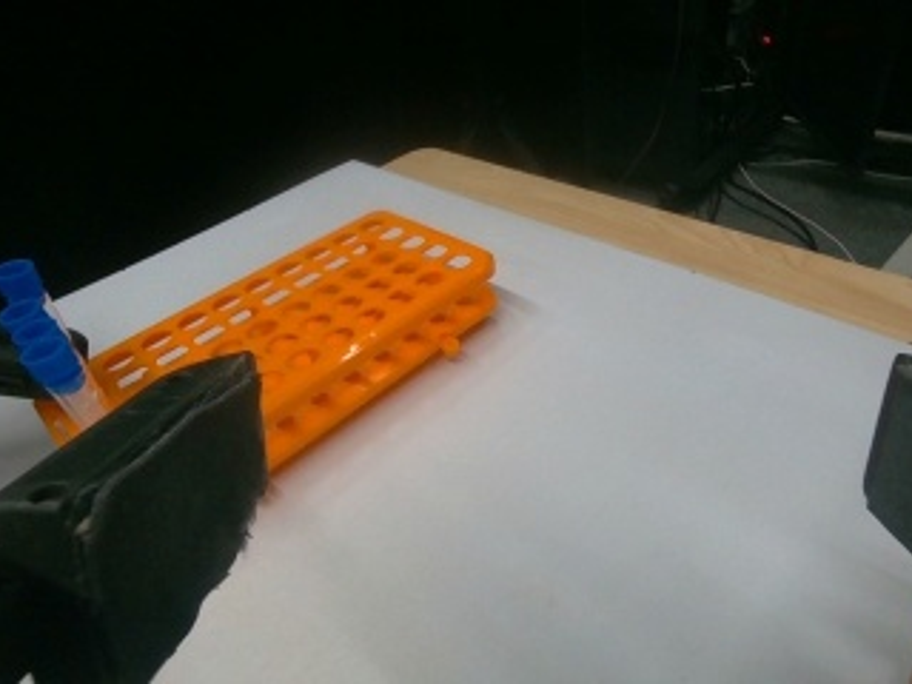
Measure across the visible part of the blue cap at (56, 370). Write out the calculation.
Physical size ≈ 2.2 cm
Edges: (38, 343), (71, 392)
Size in pixels = √((71 - 38)² + (392 - 343)²) = 59 px
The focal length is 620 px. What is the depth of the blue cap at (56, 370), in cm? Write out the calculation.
Depth = focal length · physical size / size in pixels = 620 · 2.2 / 59 = 23.1 cm
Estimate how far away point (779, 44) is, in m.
1.830
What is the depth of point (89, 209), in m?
0.955
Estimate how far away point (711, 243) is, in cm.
48.6
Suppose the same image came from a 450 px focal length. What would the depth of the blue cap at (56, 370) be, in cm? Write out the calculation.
Depth = focal length · physical size / size in pixels = 450 · 2.2 / 59 = 16.8 cm
